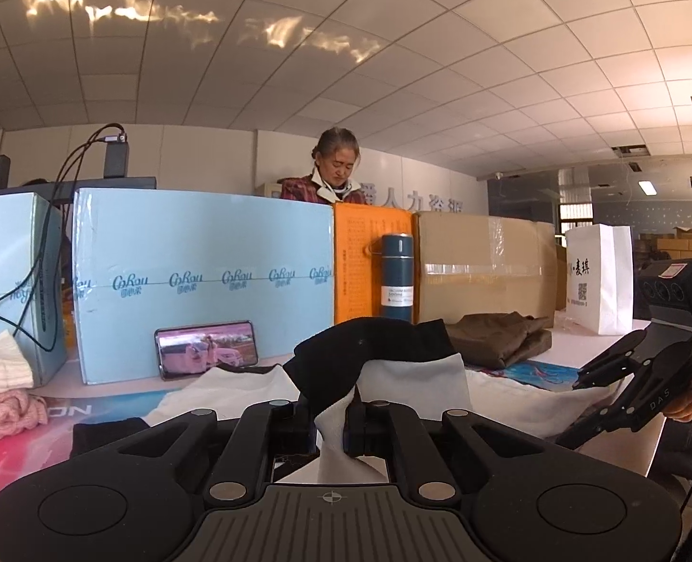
**Question:** Of the person at pixel [337, 172] and the white bag at pixel [600, 277], which has the smaller depth? Use a full sentence.
**Answer:** Measured from the camera, the closer of the person at pixel [337, 172] and the white bag at pixel [600, 277] is the white bag.

**Question:** Checking: how far is the spot at pixel [407, 195] from my camera right now? Use a full sentence.
**Answer:** The depth at the spot at pixel [407, 195] is 5.57 meters.

**Question:** Between the spot at pixel [234, 147] and the spot at pixel [360, 37], which is further from where the shot was taken? Use a full sentence.
**Answer:** Of the spot at pixel [360, 37] and the spot at pixel [234, 147], the one farther from the camera is the spot at pixel [234, 147].

**Question:** Estimate depth: the spot at pixel [387, 124]. Use a full sentence.
**Answer:** The spot at pixel [387, 124] has a depth from the camera of 4.27 meters.

**Question:** Depth to the spot at pixel [530, 312], please. Use a full sentence.
**Answer:** Measured from the camera, the spot at pixel [530, 312] is 0.85 meters away.

**Question:** How far is the spot at pixel [194, 104] from where the picture was taken? Use a full sentence.
**Answer:** From the look of it, the spot at pixel [194, 104] is 3.33 meters from the camera.

**Question:** Depth to the spot at pixel [550, 108], please. Use a full sentence.
**Answer:** Relative to the camera, the spot at pixel [550, 108] sits at a depth of 3.20 meters.

**Question:** How distant is the person at pixel [337, 172] from the white bag at pixel [600, 277]? Use a full sentence.
**Answer:** The real-world distance between the white bag at pixel [600, 277] and the person at pixel [337, 172] is approximately 1.12 meters.

